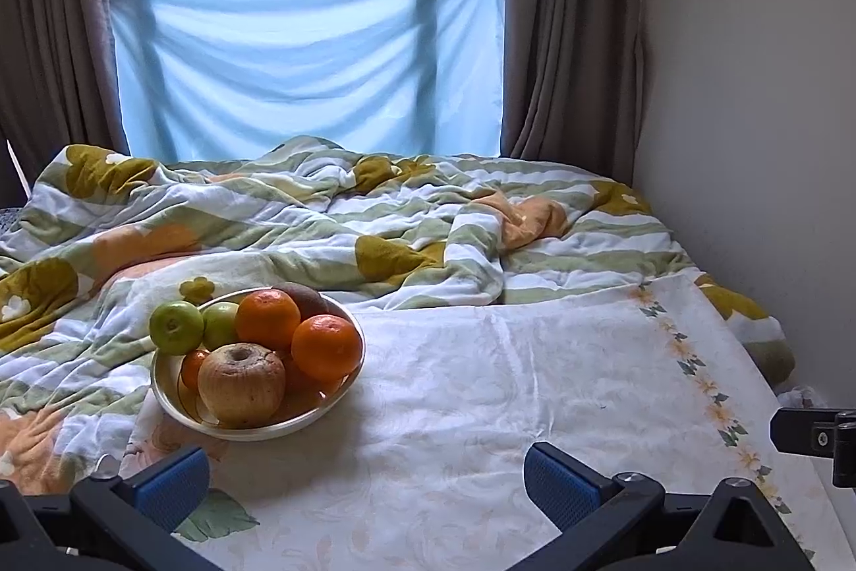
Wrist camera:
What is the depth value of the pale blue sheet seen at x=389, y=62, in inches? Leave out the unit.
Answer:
55.1
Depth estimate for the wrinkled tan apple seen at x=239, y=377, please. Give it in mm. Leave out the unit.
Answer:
359
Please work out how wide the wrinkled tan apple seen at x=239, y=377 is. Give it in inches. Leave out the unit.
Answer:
2.7
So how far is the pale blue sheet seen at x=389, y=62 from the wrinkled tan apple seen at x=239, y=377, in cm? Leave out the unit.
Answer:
139.4
